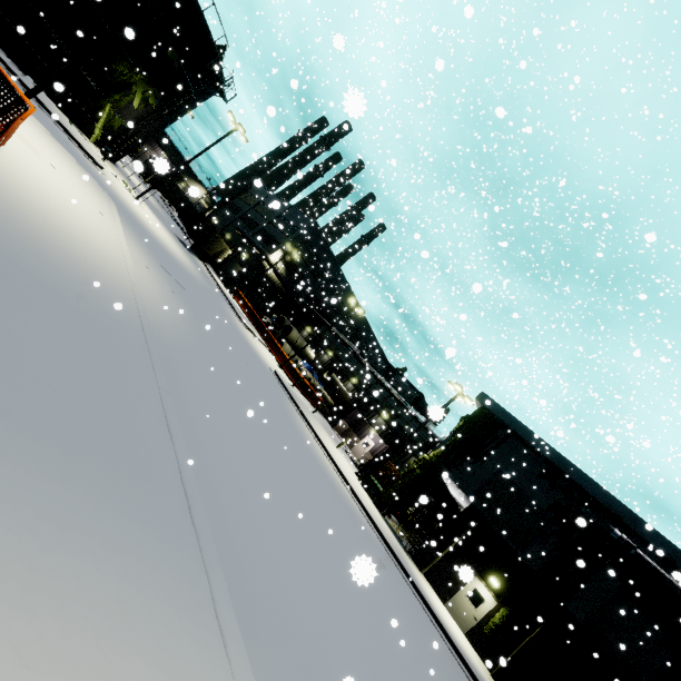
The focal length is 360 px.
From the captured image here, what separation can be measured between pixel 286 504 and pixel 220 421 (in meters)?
2.88

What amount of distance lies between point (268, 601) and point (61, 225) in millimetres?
9483

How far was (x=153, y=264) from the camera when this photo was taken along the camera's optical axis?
16.7m

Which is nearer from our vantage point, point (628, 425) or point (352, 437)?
point (628, 425)

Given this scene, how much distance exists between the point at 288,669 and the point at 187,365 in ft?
25.6

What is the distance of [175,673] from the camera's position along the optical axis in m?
3.14

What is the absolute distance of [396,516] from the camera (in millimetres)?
30537

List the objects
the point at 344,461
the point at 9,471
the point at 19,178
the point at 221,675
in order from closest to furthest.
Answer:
the point at 9,471
the point at 221,675
the point at 19,178
the point at 344,461

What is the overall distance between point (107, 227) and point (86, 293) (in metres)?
7.01

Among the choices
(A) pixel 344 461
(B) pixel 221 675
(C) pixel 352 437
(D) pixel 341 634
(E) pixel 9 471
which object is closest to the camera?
(E) pixel 9 471

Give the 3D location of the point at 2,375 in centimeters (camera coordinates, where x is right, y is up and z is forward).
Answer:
(-363, -38, 380)

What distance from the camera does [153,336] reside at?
8.70m

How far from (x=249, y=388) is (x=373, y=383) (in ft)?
86.2

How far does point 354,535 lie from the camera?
14.0 metres

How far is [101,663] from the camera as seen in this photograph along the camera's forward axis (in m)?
2.68

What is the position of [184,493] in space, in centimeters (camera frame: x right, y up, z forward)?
(-231, -226, 522)

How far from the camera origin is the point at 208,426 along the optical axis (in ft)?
28.4

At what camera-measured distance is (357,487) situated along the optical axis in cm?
2231

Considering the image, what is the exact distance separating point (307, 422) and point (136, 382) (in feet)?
60.8

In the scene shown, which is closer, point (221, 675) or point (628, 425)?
point (221, 675)

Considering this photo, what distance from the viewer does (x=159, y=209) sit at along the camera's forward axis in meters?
43.9

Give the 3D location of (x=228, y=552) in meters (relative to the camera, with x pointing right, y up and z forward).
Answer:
(-1.80, -3.40, 5.68)

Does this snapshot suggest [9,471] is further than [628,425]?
No
